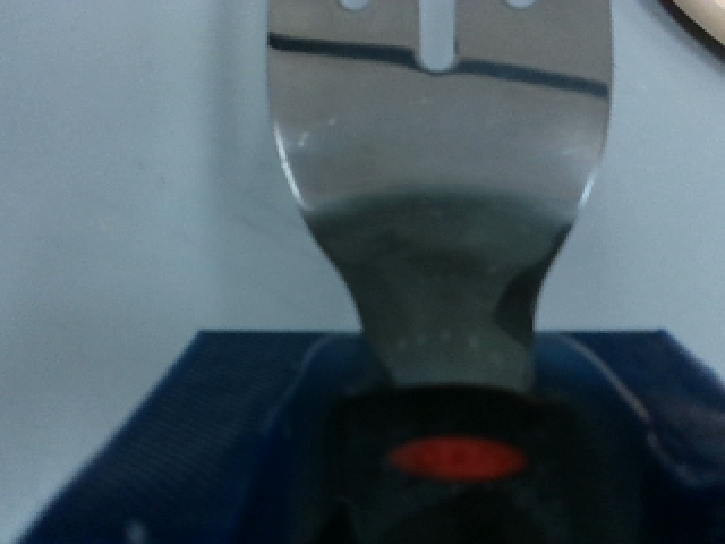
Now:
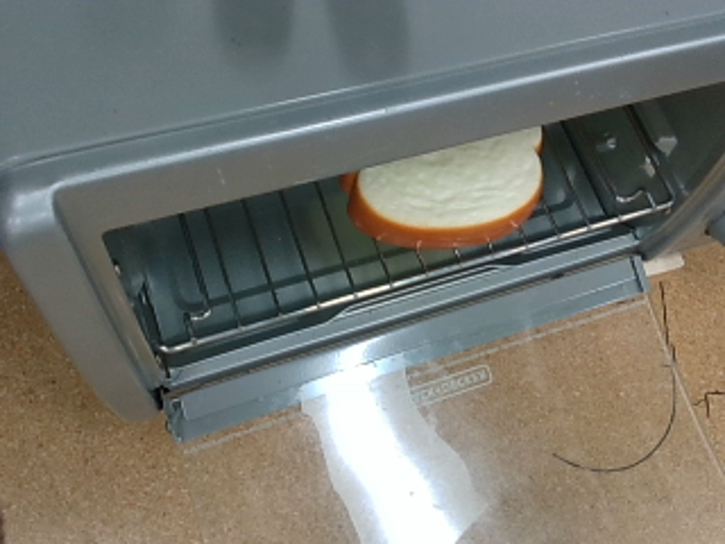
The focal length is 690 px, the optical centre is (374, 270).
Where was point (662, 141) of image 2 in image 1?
out of view
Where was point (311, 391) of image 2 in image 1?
out of view
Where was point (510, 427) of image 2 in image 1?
out of view
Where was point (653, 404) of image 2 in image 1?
out of view
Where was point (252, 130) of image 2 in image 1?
out of view
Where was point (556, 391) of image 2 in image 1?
out of view
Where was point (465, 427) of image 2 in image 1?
out of view
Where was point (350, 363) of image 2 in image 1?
out of view
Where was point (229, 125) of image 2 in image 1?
out of view
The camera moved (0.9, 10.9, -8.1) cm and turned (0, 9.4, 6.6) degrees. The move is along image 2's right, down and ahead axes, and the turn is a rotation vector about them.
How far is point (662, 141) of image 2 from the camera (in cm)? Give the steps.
Match in image 1: out of view, so can't triangulate
Depth by eye ≈ 37.0 cm
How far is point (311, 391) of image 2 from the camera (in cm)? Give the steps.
Match in image 1: out of view, so can't triangulate
Depth by eye ≈ 37.0 cm
